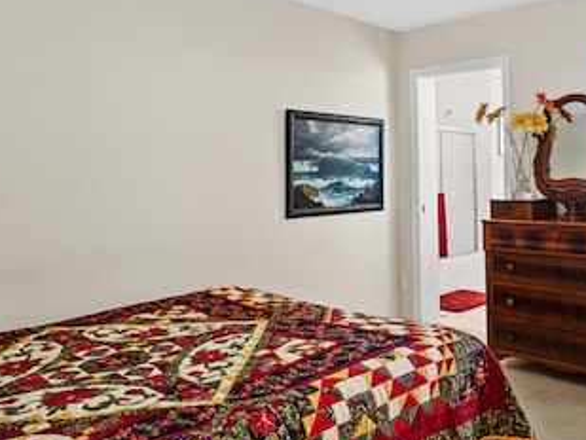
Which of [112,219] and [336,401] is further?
[112,219]

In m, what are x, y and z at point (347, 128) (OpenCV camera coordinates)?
(0.42, -0.69, 4.17)

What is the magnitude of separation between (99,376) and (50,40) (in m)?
1.75

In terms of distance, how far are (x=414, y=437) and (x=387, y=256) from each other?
2797mm

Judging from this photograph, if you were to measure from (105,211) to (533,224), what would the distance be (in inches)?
94.8

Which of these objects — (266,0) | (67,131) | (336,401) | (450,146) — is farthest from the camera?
(450,146)

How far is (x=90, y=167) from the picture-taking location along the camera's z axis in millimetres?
3046

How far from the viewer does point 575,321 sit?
10.3ft

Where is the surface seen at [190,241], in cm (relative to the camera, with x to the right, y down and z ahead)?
(-56, 11, 343)

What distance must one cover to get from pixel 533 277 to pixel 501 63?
1.61 m

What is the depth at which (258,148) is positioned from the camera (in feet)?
12.2

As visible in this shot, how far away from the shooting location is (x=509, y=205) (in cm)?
348

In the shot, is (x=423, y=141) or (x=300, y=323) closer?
(x=300, y=323)

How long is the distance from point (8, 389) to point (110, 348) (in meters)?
0.41

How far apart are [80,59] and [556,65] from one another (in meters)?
2.90

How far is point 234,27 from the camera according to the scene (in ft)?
11.7

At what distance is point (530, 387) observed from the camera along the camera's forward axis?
3274mm

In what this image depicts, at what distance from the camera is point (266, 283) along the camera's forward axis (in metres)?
3.79

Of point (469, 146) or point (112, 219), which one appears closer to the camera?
point (112, 219)

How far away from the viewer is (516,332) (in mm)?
3448

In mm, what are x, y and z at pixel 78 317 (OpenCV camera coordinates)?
(-996, 456, 3015)

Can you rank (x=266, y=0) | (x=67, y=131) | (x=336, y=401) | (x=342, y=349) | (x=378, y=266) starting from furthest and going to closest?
(x=378, y=266), (x=266, y=0), (x=67, y=131), (x=342, y=349), (x=336, y=401)

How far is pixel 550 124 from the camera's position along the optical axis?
3486 millimetres
